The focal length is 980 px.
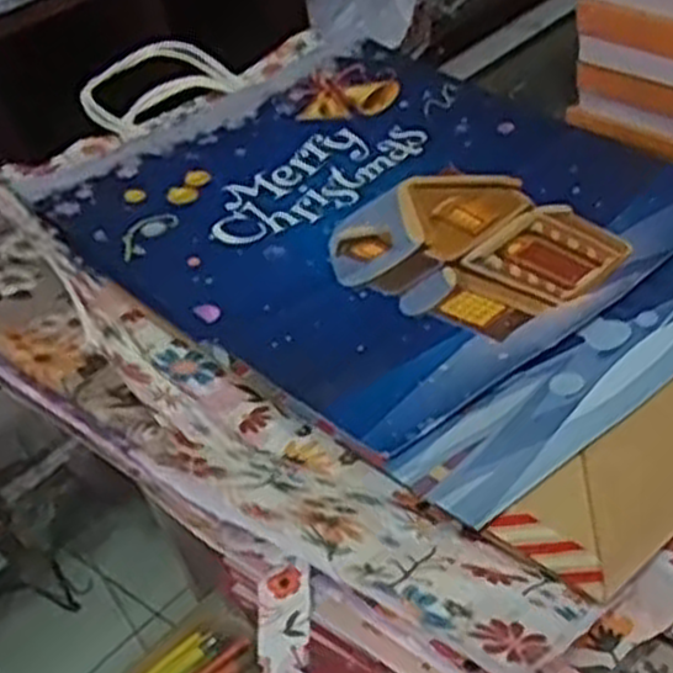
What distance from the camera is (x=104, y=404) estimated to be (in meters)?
0.47

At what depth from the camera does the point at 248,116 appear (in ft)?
2.12

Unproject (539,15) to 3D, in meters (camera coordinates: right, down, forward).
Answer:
(0.149, -0.232, 0.725)

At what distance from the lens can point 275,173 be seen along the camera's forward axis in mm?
599

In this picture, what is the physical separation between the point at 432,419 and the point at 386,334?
0.225ft

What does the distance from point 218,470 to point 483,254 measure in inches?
8.13

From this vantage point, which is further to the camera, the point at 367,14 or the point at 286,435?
the point at 367,14

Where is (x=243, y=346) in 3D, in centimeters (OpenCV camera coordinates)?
(-4.2, 0.6, 47.8)

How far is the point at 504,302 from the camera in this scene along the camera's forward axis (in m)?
0.47

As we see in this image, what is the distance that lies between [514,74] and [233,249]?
12.66 inches

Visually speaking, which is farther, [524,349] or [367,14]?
[367,14]

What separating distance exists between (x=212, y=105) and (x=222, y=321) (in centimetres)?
22.2

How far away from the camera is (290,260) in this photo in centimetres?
53.2

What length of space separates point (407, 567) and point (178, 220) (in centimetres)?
30.4

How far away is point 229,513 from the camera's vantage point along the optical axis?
329 mm

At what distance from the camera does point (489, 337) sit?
0.45m

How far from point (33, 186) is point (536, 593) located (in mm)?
414

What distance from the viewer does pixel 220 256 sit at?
0.54m

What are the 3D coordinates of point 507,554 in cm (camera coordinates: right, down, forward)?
(6.3, 8.1, 35.4)

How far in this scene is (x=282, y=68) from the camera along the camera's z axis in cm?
68.8
